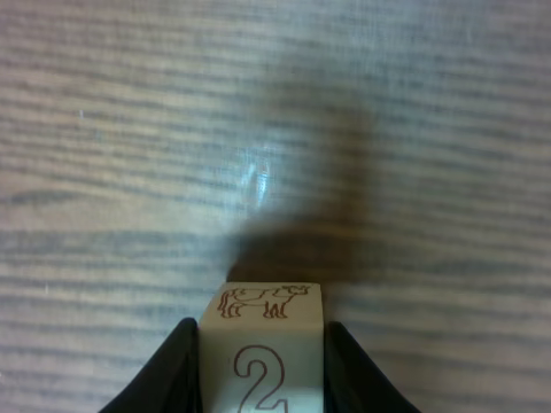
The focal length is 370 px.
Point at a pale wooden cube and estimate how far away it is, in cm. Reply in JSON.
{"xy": [262, 321], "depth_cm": 8.7}
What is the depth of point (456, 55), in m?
0.098
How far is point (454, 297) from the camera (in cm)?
11.0
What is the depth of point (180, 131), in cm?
11.0
